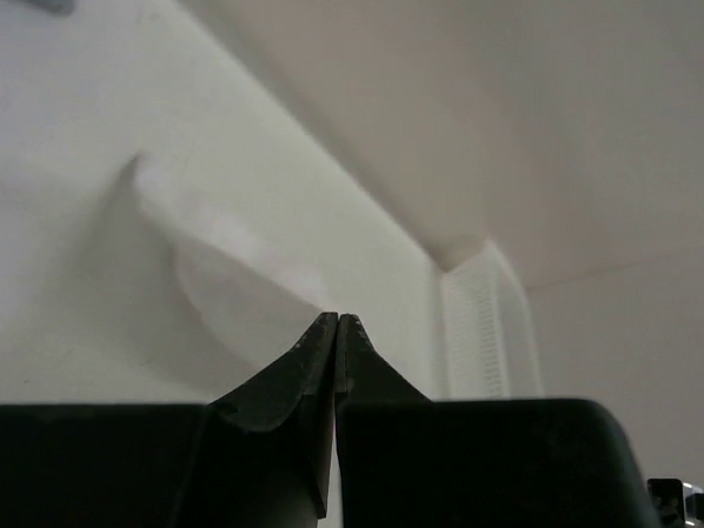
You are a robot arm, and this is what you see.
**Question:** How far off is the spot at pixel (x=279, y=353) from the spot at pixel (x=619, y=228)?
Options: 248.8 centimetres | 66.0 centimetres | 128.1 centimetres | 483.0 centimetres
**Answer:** 66.0 centimetres

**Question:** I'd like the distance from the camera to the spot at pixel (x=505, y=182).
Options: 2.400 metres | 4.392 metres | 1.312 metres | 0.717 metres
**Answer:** 0.717 metres

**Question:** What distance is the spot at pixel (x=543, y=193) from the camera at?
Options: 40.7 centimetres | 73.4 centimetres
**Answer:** 73.4 centimetres

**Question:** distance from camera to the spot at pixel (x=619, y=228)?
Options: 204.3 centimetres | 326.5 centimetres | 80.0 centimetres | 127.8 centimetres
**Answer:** 80.0 centimetres

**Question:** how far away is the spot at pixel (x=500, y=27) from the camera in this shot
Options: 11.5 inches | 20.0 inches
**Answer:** 20.0 inches

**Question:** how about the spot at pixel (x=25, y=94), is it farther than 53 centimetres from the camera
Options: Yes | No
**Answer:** No

